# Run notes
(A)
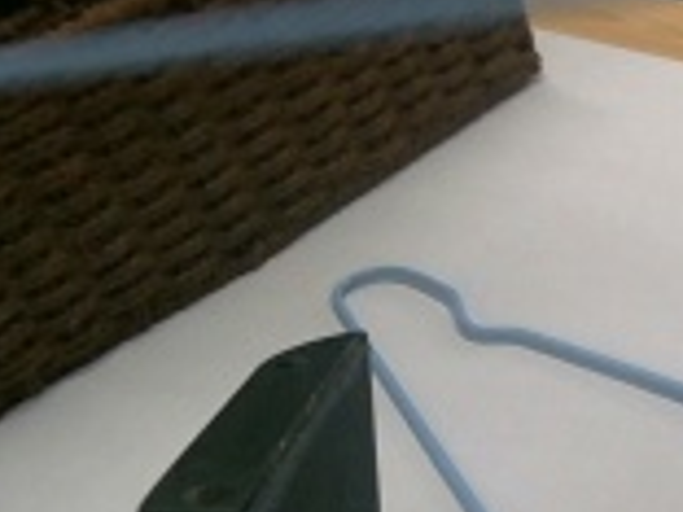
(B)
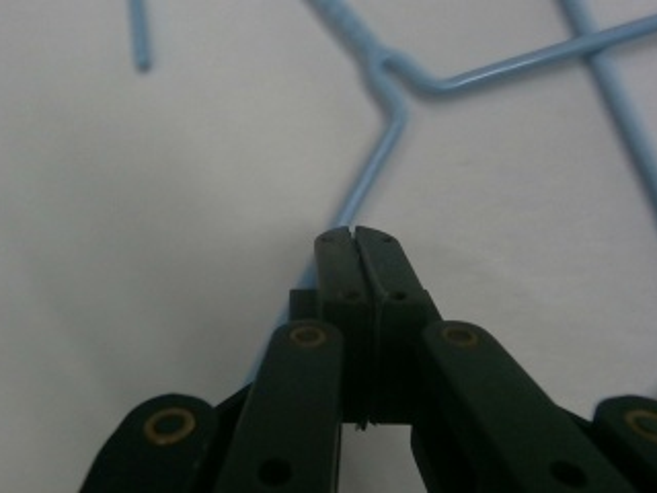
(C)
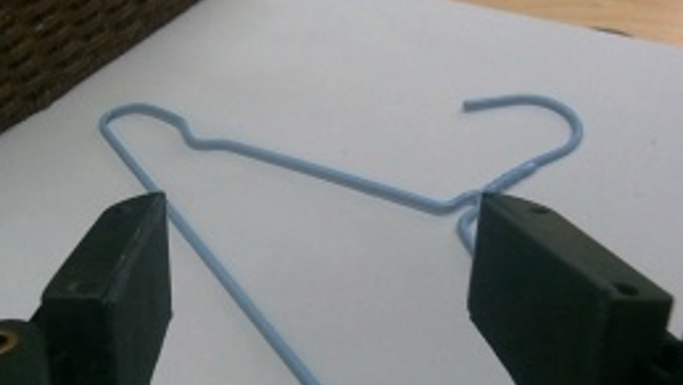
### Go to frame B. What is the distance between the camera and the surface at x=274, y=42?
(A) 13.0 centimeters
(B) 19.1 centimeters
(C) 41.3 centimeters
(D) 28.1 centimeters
(A) 13.0 centimeters

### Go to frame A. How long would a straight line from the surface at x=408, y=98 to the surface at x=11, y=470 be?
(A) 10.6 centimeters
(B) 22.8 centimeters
(B) 22.8 centimeters

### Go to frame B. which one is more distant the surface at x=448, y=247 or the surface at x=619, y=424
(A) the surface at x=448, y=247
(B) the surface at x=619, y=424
(A) the surface at x=448, y=247

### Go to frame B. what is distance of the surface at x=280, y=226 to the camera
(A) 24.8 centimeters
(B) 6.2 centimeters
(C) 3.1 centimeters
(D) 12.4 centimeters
(D) 12.4 centimeters

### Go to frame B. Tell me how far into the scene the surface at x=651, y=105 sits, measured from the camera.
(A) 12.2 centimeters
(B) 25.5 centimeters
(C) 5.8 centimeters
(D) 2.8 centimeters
(A) 12.2 centimeters

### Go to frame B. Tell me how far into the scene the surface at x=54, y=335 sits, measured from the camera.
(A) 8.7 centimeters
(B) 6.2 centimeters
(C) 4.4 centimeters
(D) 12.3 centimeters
(D) 12.3 centimeters

